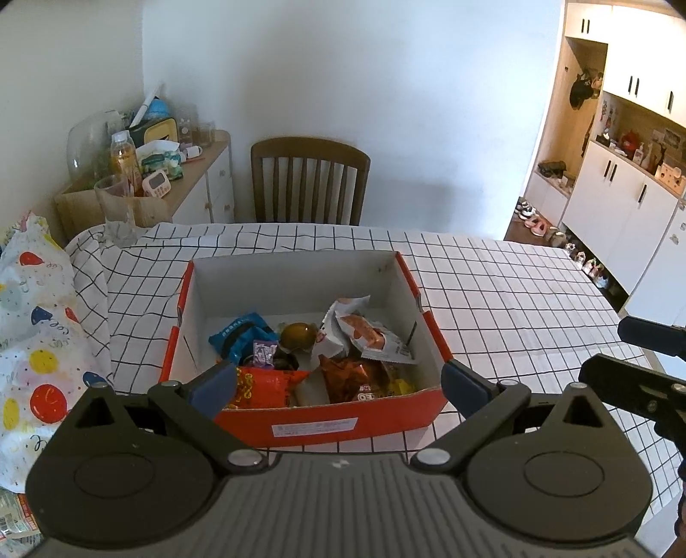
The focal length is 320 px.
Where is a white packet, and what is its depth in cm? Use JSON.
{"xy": [377, 344], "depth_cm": 33.6}
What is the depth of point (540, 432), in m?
0.059
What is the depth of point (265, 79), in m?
0.919
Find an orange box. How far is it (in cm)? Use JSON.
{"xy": [289, 287], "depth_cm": 42.0}
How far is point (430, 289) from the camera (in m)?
0.521
